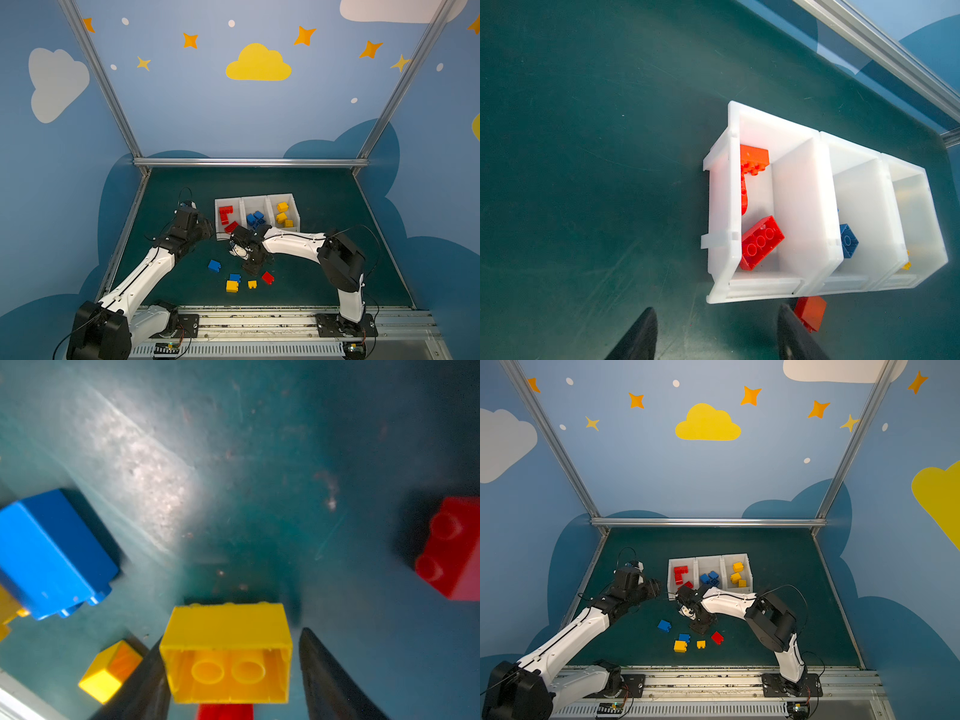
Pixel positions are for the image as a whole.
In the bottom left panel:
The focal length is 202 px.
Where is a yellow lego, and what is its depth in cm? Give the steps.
Pixel: (226, 668)
Edges: (161, 655), (292, 653)
Size in pixels = sqrt((292 - 161)**2 + (655 - 653)**2) = 131 px
Actual size ~ 4.8 cm
Depth = focal length * actual size / size in pixels = 202 * 4.8 / 131 = 7.4 cm
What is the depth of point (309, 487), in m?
0.076
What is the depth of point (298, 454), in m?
0.072
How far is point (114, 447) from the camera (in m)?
0.072
